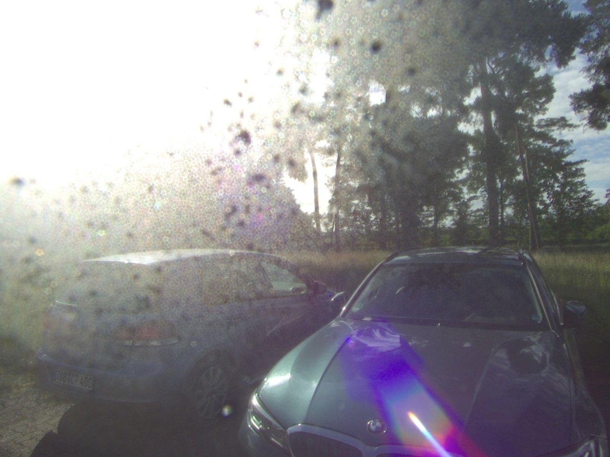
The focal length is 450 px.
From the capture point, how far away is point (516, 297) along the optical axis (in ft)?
13.0

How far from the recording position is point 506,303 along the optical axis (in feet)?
13.3

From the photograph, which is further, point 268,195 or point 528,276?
point 268,195

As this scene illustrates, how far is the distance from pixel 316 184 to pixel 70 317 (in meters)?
35.3

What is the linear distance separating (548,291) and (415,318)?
1.32 metres

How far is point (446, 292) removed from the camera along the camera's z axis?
16.8 ft

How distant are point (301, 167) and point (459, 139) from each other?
14.7 metres

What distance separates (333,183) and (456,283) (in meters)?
50.8

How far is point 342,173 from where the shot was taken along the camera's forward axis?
54.4 metres

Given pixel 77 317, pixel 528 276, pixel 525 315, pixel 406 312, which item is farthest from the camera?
pixel 406 312

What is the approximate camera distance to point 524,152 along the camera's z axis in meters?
49.1

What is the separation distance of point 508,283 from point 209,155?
790 inches

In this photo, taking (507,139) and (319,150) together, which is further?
(507,139)

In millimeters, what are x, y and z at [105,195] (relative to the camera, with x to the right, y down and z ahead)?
(-11999, -1944, 26983)

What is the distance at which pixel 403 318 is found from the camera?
432cm

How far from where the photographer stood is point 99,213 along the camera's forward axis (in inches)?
1179

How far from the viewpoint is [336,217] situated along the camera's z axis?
49508 mm

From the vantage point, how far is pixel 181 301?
3652 mm

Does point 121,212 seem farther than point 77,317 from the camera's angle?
Yes

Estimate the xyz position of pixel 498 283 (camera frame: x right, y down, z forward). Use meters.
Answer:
(1.71, 0.47, 4.00)

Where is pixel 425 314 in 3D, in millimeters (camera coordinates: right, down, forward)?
(1138, 789, 4265)

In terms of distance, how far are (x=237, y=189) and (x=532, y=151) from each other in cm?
3959

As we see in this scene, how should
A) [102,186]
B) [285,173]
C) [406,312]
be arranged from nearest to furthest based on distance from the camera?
[406,312] < [285,173] < [102,186]
